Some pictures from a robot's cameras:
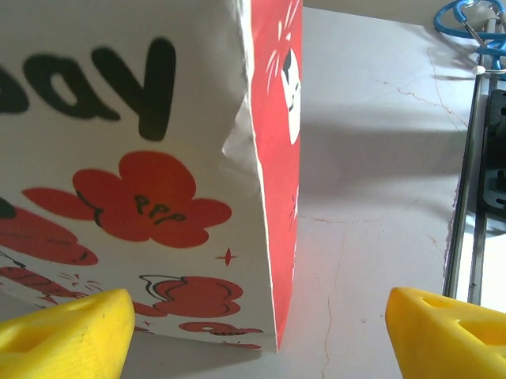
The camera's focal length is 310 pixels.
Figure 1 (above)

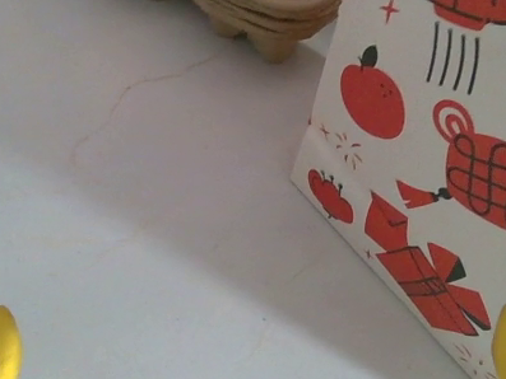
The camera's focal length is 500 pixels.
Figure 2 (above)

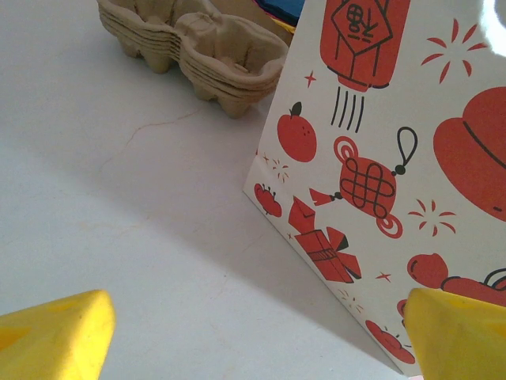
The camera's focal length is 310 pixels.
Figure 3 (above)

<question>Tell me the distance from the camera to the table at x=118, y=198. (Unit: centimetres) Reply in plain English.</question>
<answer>The distance between the camera and the table at x=118, y=198 comes out to 27.2 cm.</answer>
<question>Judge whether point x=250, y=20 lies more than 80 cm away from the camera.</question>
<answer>No.</answer>
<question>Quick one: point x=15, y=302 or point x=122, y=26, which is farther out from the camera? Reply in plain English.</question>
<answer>Of point x=122, y=26 and point x=15, y=302, the one sitting further away is point x=122, y=26.</answer>
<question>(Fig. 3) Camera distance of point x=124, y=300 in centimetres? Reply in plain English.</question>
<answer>The z-distance from the camera to point x=124, y=300 is 22.7 cm.</answer>
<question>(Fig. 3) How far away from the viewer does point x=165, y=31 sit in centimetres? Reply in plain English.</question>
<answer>From where the picture was taken, point x=165, y=31 is about 31.2 cm away.</answer>
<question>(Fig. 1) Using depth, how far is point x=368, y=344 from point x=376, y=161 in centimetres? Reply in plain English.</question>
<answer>Measured point to point, point x=368, y=344 and point x=376, y=161 are 19.7 cm apart.</answer>
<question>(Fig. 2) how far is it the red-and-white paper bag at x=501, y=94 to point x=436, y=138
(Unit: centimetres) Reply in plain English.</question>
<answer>The real-world distance between the red-and-white paper bag at x=501, y=94 and point x=436, y=138 is approximately 3.5 cm.</answer>
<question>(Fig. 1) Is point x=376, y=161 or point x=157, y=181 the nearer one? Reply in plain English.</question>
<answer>Between point x=376, y=161 and point x=157, y=181, the one closer to the camera is point x=157, y=181.</answer>
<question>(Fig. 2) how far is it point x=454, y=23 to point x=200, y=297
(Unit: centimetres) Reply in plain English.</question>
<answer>The distance separating point x=454, y=23 and point x=200, y=297 is roughly 18.1 cm.</answer>
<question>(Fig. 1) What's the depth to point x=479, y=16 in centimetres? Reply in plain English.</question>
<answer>Relative to the camera, point x=479, y=16 sits at a depth of 50.8 cm.</answer>
